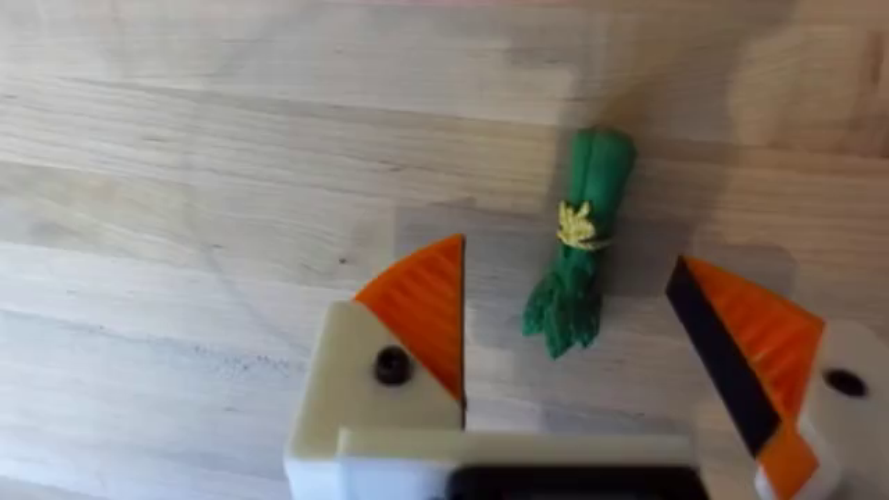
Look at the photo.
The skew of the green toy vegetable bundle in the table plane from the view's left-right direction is 85°.
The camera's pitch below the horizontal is 69°.
